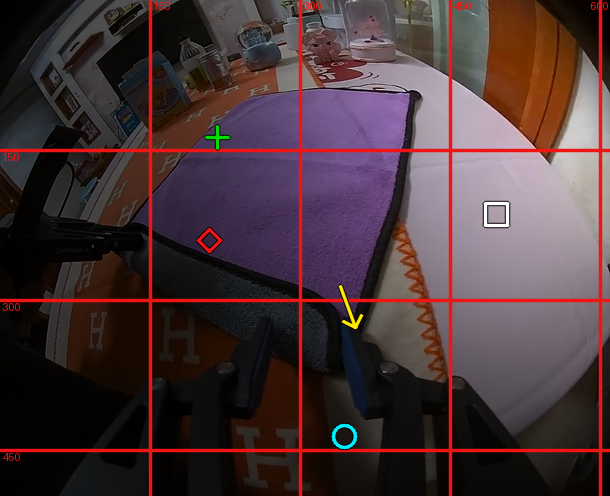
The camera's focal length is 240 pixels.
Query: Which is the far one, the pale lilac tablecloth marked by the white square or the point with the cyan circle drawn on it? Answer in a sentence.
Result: Of the pair the pale lilac tablecloth marked by the white square and the point with the cyan circle drawn on it, the one farther out is the pale lilac tablecloth marked by the white square.
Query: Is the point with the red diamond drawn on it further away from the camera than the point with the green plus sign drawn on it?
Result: No.
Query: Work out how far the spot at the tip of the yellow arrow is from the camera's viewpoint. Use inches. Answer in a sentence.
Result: The camera is separated from the spot at the tip of the yellow arrow by 4.1 in.
